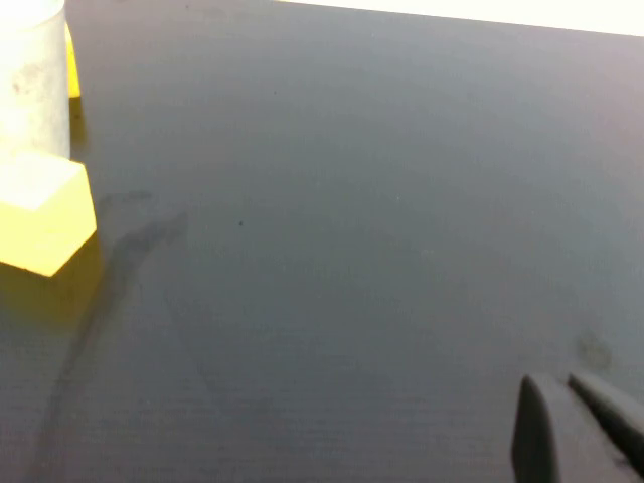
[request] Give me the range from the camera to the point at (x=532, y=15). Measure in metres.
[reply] 0.582m.
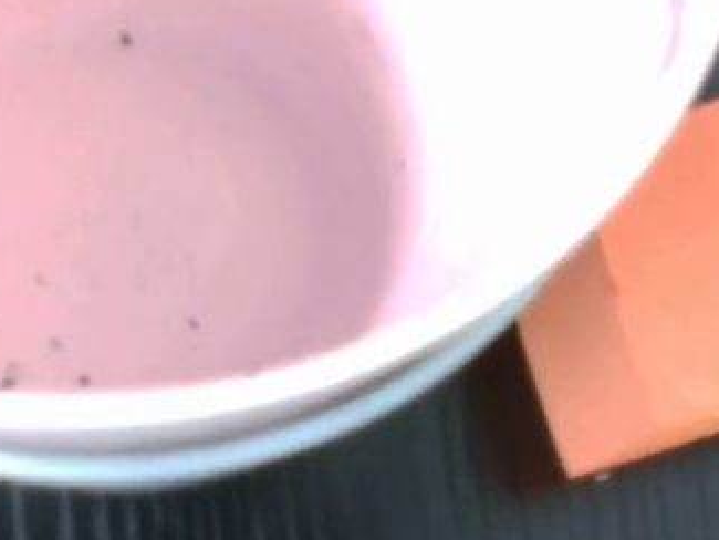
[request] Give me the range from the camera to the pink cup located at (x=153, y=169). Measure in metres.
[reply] 0.157m.
